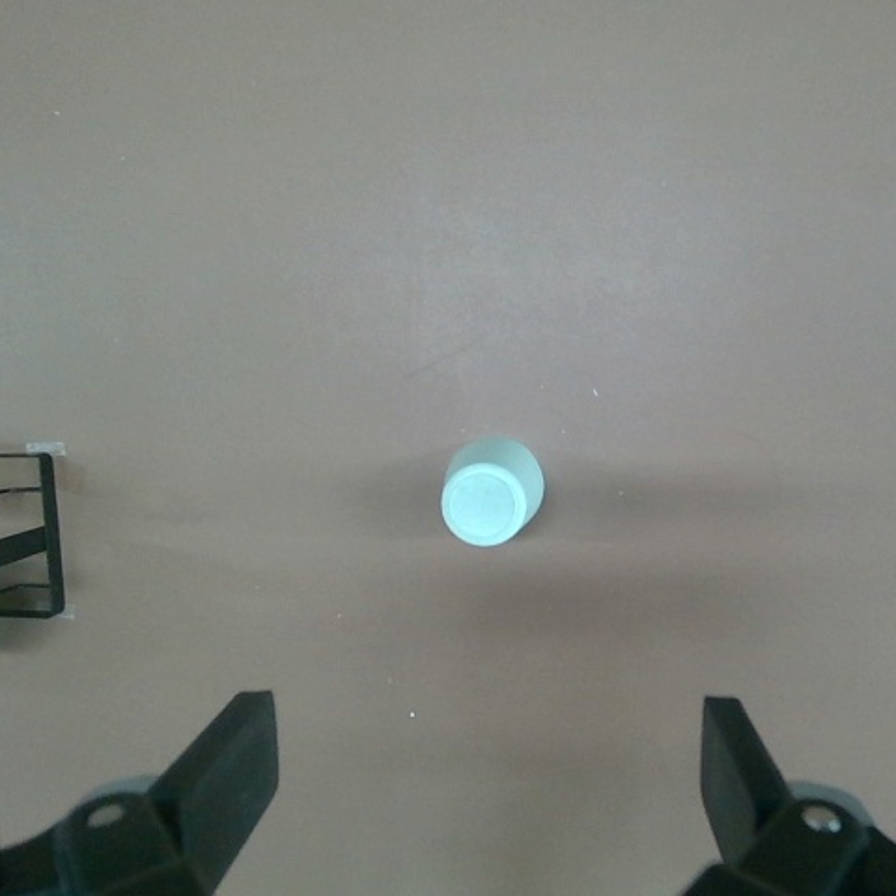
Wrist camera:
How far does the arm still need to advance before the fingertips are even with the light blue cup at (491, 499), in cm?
About 31 cm.

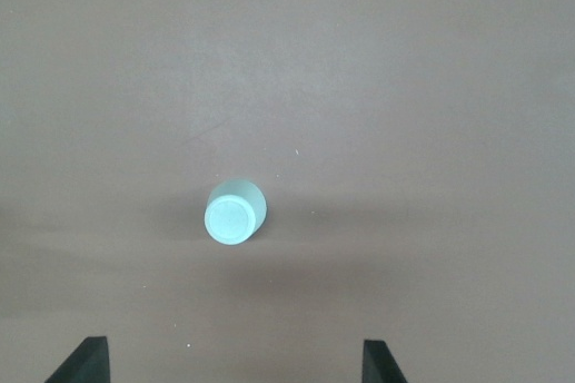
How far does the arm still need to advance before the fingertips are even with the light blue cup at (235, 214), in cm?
About 31 cm.

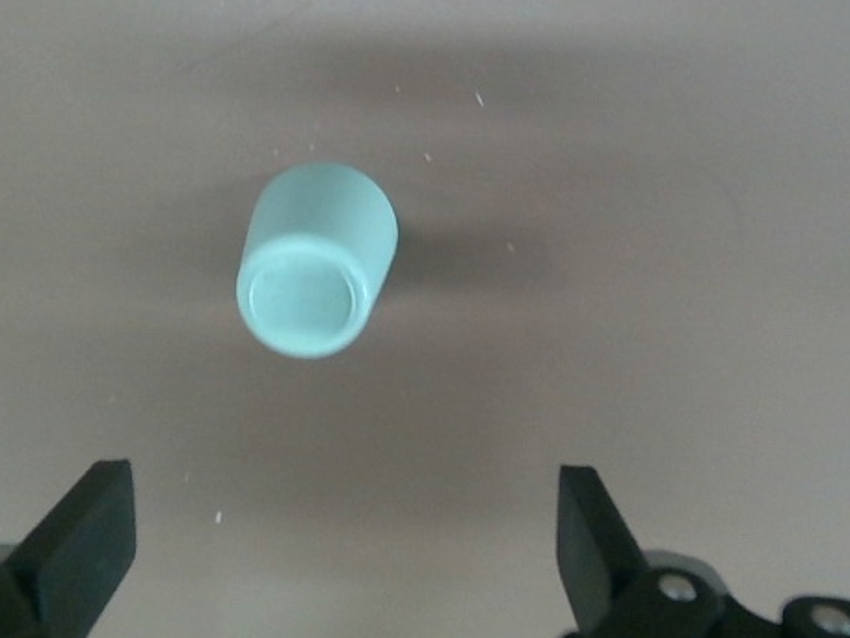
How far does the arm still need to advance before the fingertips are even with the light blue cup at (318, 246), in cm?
About 13 cm.

